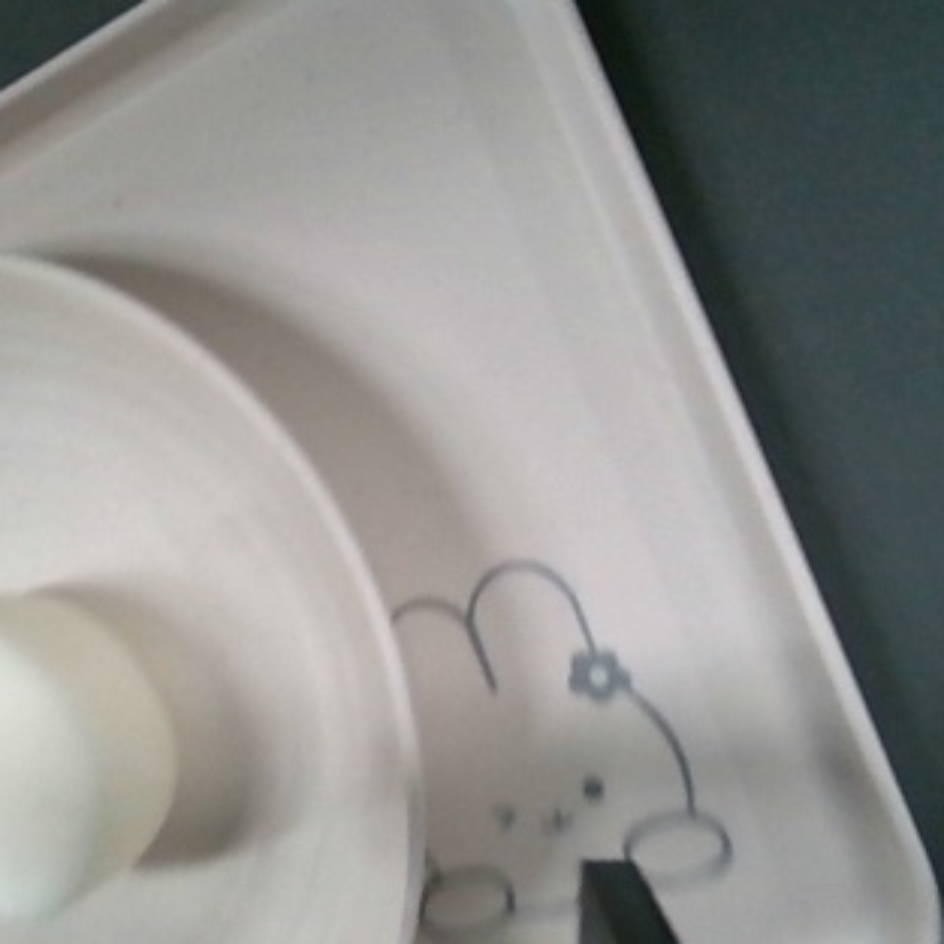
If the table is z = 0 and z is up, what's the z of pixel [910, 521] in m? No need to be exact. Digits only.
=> 0.00
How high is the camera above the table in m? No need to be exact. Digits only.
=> 0.21
